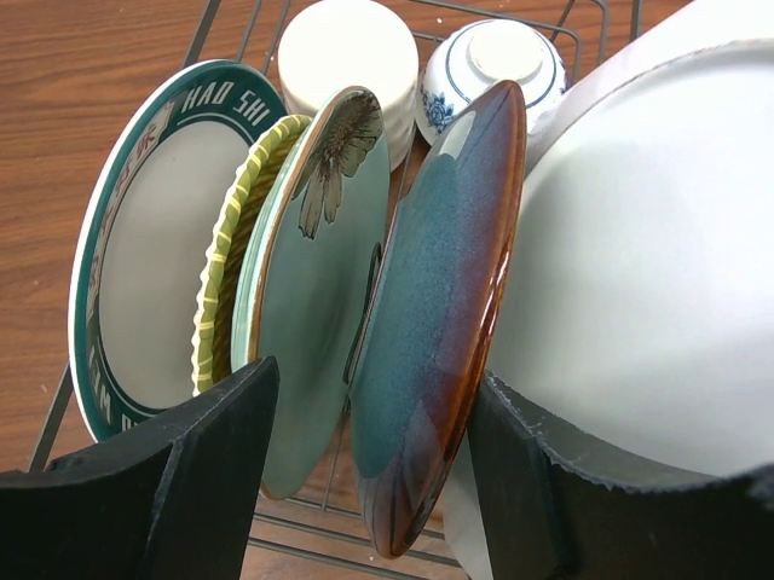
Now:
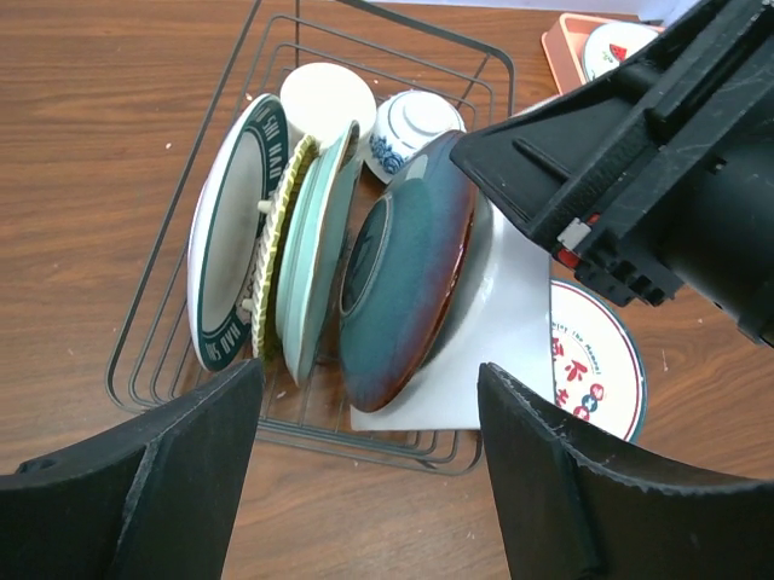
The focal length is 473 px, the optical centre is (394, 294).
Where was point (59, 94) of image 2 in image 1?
[54, 72]
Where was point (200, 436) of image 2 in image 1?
on the gripper
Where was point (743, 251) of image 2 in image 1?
out of view
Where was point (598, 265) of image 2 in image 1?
moved
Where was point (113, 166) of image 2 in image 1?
[105, 157]
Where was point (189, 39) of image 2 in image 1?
out of view
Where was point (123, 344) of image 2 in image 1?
hidden
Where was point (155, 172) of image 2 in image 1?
hidden
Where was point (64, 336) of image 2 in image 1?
[39, 369]
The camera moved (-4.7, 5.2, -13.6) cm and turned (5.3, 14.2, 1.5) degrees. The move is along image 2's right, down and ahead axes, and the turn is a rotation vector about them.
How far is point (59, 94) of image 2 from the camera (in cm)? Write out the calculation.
In image 1: (54, 72)
Lens distortion: small
Corrected for the turn = (54, 72) rotated by (-5.3, -14.2, -1.5) degrees = (-152, 88)
Parallax in x = -152 - 59 = -211 px
Pixels from centre = -152 - 394 = -546 px
Depth = (focal length × move right - pixels from centre × move ahead) / parallax = (473 × (-4.7) - (-546) × (-13.6)) / (-211) = (-2223.1 - 7425.6) / (-211) = -9648.7 / (-211) = 45.7 cm
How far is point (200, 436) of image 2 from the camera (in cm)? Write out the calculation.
In image 1: it moves with the camera, so can't triangulate
Depth ≈ 9.8 cm
